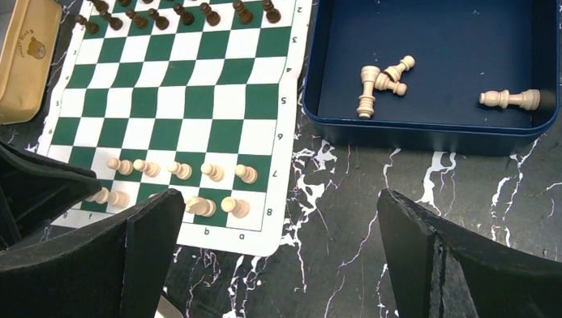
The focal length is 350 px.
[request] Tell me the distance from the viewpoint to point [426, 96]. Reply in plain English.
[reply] I'd estimate 312 millimetres.
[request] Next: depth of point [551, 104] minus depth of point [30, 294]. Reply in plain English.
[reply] Point [551, 104] sits 169 millimetres further back.
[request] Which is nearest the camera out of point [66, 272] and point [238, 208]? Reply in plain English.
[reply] It looks like point [66, 272] is nearer.
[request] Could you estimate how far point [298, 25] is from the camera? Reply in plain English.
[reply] About 376 millimetres from the camera.
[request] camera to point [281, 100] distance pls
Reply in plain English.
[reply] Its depth is about 355 millimetres.
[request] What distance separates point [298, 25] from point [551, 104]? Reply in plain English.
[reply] Somewhere around 245 millimetres.
